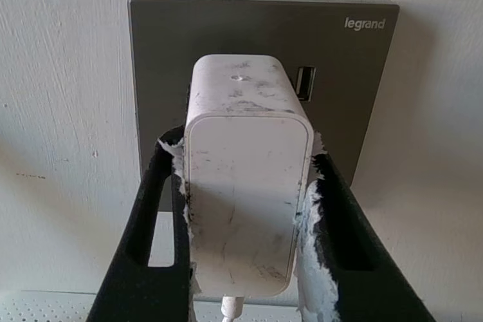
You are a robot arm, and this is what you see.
Does the left half of the photo contain more or less of the wall socket at (325, 36) than the right half?
a. more
b. less
Answer: b
Rotate the picture 90 degrees clockwise: which edge, bottom or top, is the wall socket at (325, 36) now closer to?
a. bottom
b. top
Answer: a
Taking image rows numbered from the bottom, is the row of the wall socket at (325, 36) minus the row of the white adapter at (248, 129) positive or negative?
a. positive
b. negative
Answer: a
